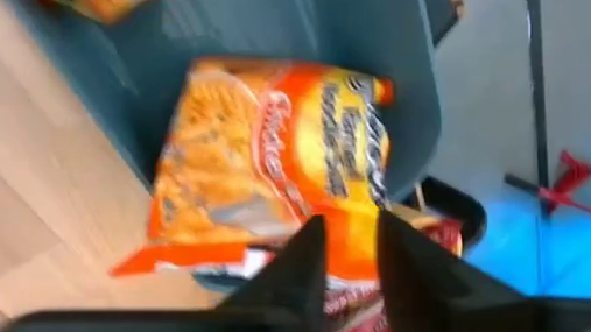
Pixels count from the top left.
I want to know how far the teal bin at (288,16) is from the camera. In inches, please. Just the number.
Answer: 8.5
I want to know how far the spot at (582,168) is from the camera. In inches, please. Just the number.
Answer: 77.8
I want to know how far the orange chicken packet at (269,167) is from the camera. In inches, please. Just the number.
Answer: 6.4
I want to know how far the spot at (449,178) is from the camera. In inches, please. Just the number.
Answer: 63.4
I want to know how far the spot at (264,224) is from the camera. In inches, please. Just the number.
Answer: 5.8
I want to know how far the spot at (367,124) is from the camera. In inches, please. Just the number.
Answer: 6.9
